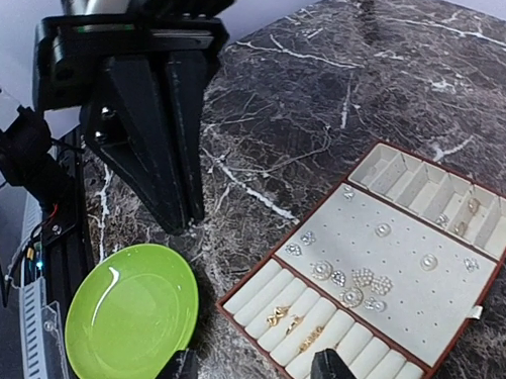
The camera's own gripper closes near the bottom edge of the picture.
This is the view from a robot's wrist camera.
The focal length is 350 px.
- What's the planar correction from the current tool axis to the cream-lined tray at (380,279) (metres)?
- Right: 0.087 m, down: 0.065 m
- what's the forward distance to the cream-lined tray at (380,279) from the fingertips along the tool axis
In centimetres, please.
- 11.3 cm
